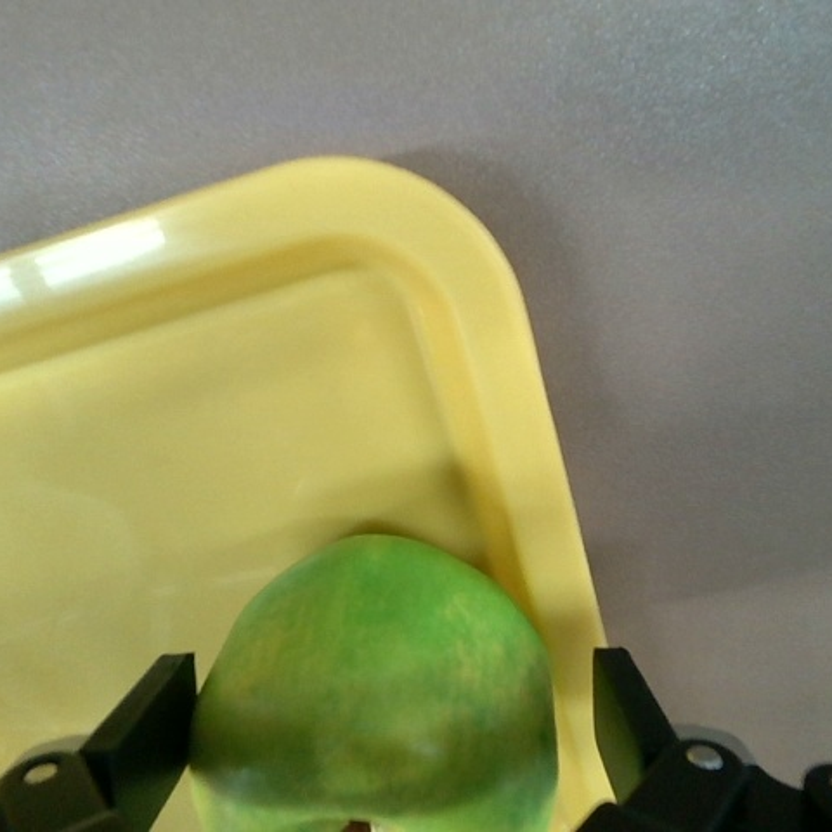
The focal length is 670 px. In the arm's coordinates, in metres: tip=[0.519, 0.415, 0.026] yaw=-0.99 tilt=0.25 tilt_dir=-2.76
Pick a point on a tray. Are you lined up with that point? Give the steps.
Tray: pixel (146, 406)
Going straight down, the gripper lands at: (405, 600)
Error right in the picture ≈ -0.058 m
Error up in the picture ≈ 0.062 m
Picture right, in the arm's axes = (cos(yaw), sin(yaw)) = (cos(-0.99), sin(-0.99)) = (0.549, -0.836)
Picture up, in the arm's axes = (-sin(yaw), cos(yaw)) = (0.836, 0.549)
Move = error right × picture right + error up × picture up = -0.058 × (0.549, -0.836) + 0.062 × (0.836, 0.549) = (0.020, 0.083) m
New position = tip + move = (0.519, 0.415) + (0.020, 0.083) = (0.539, 0.498) m
Distance to move = √(0.020² + 0.083²) = 0.085 m
Lined up (within 0.02 m)? 0.085 ≥ 0.02, so no
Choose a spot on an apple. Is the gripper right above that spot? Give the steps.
Apple: pixel (377, 692)
Going straight down, the gripper lands at: (405, 600)
Error right in the picture ≈ 0.001 m
Error up in the picture ≈ 0.027 m, ignoring height (the point only appears below the landing spot because of the viewpoint)
Picture right, in the arm's axes = (cos(yaw), sin(yaw)) = (cos(-0.99), sin(-0.99)) = (0.549, -0.836)
Picture up, in the arm's axes = (-sin(yaw), cos(yaw)) = (0.836, 0.549)
Move = error right × picture right + error up × picture up = 0.001 × (0.549, -0.836) + 0.027 × (0.836, 0.549) = (0.023, 0.014) m
New position = tip + move = (0.519, 0.415) + (0.023, 0.014) = (0.542, 0.429) m
Distance to move = √(0.023² + 0.014²) = 0.027 m
Lined up (within 0.02 m)? 0.027 ≥ 0.02, so no
